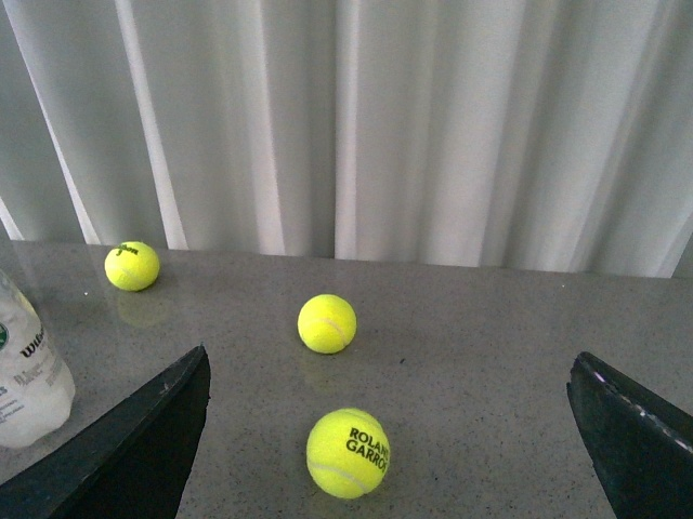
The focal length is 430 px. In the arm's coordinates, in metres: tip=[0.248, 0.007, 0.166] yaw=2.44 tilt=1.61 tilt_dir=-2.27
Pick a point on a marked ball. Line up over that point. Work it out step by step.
Marked ball: at (347, 453)
Where the gripper would land: below the picture
Gap right in the picture ≈ -0.013 m
Gap up in the picture ≈ 0.144 m
Picture right, in the arm's axes = (cos(yaw), sin(yaw)) = (cos(2.44), sin(2.44)) = (-0.764, 0.645)
Picture up, in the arm's axes = (-sin(yaw), cos(yaw)) = (-0.645, -0.764)
Move = gap right × picture right + gap up × picture up = -0.013 × (-0.764, 0.645) + 0.144 × (-0.645, -0.764) = (-0.083, -0.118) m
New position = tip + move = (0.248, 0.007) + (-0.083, -0.118) = (0.165, -0.111) m
Length of the move = √((-0.083)² + (-0.118)²) = 0.144 m
Lined up before the move (within 0.02 m)? 0.144 ≥ 0.02, so no
